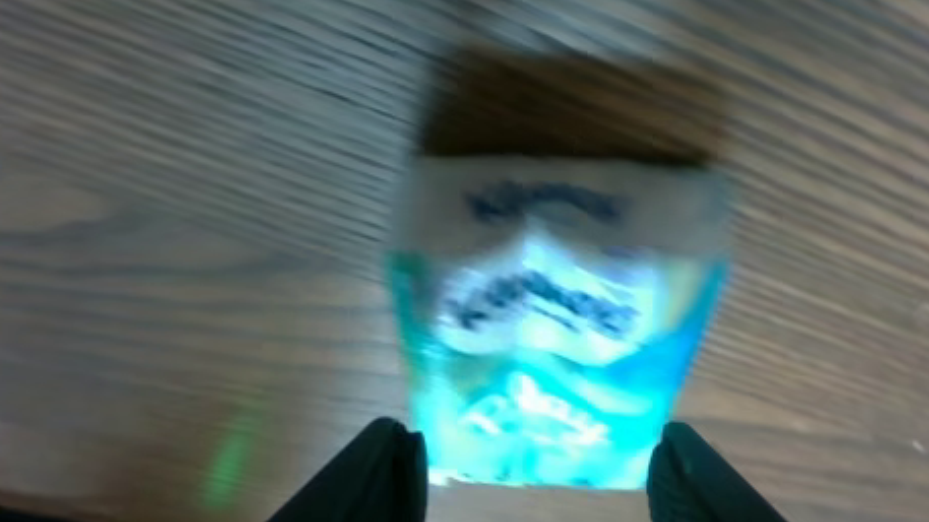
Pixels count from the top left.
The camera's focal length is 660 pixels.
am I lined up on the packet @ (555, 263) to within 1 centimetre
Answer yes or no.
no
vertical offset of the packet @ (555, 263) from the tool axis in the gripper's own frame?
up 2.7 centimetres
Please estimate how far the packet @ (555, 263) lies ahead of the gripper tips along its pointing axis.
approx. 1.0 centimetres
